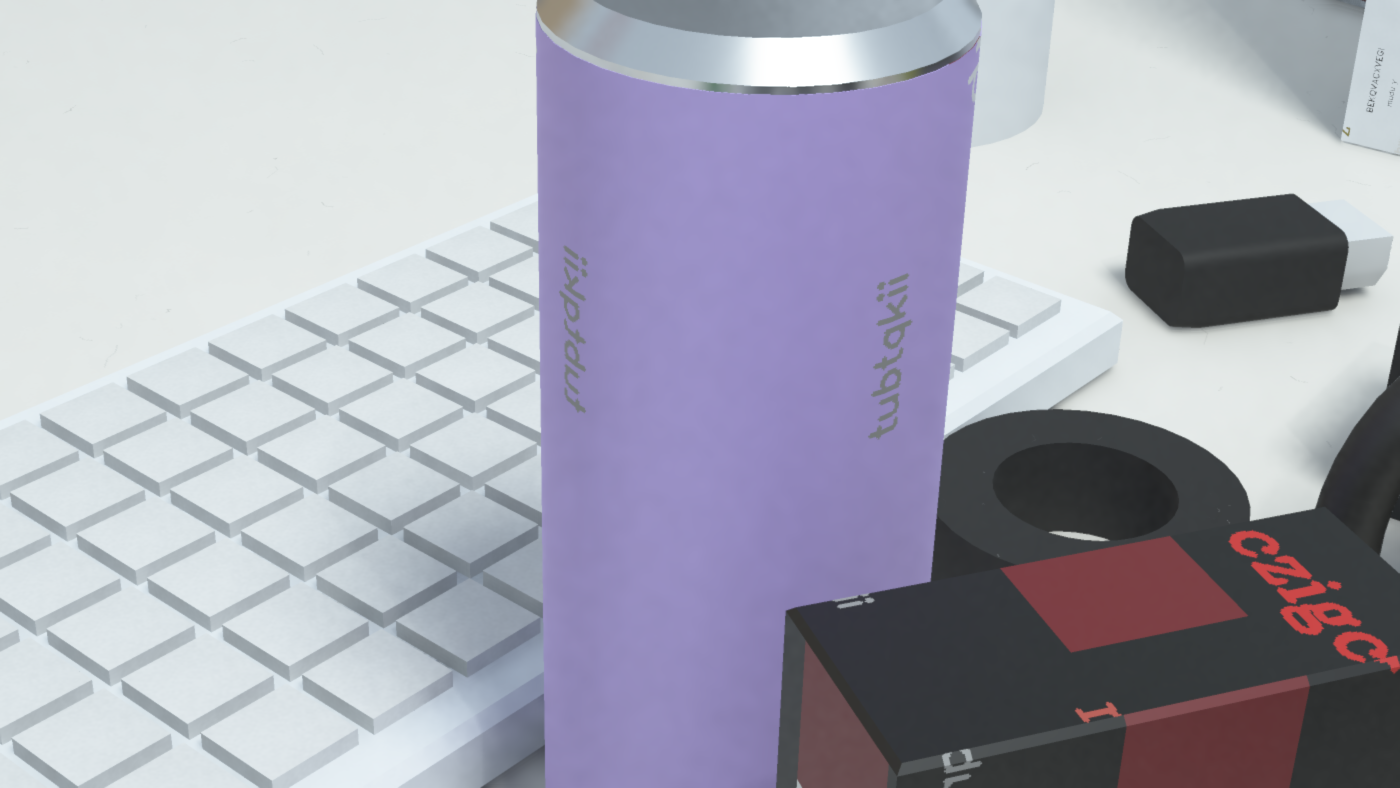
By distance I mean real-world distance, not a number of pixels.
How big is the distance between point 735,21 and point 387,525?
0.15 m

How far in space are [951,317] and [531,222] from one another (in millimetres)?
213

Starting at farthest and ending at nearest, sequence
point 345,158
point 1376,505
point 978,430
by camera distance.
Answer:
1. point 345,158
2. point 978,430
3. point 1376,505

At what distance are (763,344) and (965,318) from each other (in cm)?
19.0

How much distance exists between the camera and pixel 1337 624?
0.746ft

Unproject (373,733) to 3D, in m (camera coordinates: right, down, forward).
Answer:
(-0.048, 0.050, 0.321)

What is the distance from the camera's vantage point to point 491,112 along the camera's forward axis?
568mm

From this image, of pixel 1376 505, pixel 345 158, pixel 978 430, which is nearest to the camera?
pixel 1376 505

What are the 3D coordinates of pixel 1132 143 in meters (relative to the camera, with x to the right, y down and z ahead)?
(0.112, -0.065, 0.561)

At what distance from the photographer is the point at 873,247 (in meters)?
0.25

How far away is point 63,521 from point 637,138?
0.16 meters

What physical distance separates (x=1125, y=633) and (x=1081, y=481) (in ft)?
0.56

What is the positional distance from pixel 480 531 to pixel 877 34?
149 mm

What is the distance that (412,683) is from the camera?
12.87 inches

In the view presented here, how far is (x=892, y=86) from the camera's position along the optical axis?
0.788 ft

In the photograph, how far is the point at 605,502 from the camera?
0.27 meters

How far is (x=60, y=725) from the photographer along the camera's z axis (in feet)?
1.04

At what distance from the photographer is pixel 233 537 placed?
366 mm

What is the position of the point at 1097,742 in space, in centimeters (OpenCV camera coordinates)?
(3.9, 3.4, 21.3)

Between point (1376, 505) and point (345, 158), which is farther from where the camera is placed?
point (345, 158)

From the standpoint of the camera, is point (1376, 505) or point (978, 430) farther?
point (978, 430)

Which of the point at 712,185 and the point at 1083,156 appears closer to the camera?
the point at 712,185

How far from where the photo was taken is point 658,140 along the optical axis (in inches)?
9.51
